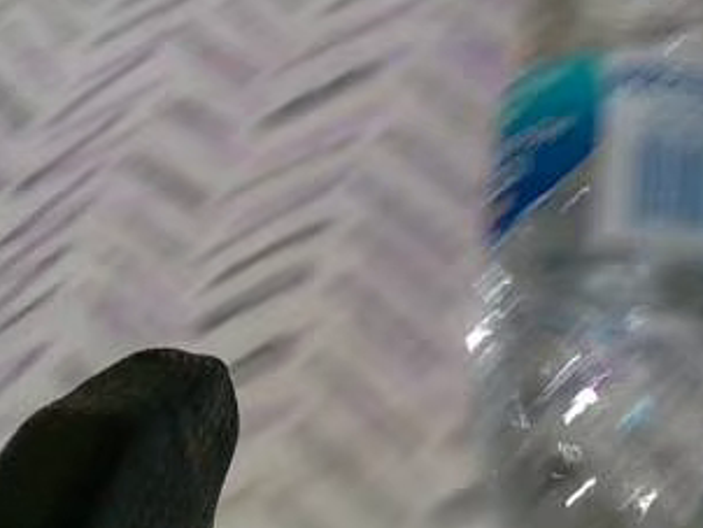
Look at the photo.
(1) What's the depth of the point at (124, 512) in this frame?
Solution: 7.4 cm
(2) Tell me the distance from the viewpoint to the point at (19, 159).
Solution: 30.2 cm
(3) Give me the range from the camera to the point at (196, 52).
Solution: 29.4 cm
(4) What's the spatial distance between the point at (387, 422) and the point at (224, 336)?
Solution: 5.3 cm
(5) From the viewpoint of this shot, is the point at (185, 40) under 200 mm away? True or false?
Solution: False
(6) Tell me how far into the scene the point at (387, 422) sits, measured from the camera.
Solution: 21.9 cm
